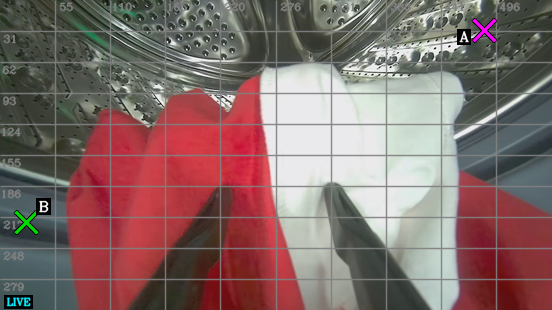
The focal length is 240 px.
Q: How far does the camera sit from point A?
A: approximately 24.2 centimeters
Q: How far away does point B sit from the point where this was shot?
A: approximately 12.7 centimeters
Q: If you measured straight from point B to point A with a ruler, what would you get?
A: approximately 41.1 centimeters
